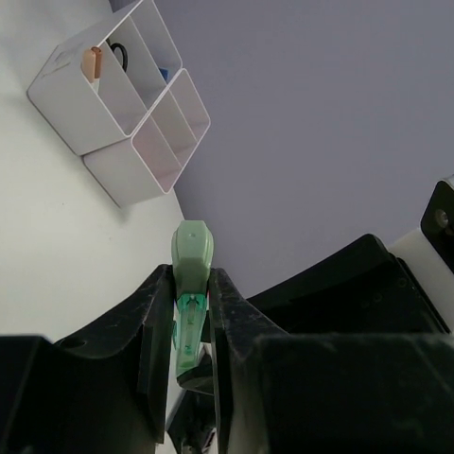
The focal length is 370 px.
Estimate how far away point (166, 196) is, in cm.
67.7
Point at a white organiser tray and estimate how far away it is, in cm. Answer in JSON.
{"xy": [71, 108], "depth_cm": 39.0}
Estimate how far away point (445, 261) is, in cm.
18.8
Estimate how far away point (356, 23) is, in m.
0.661
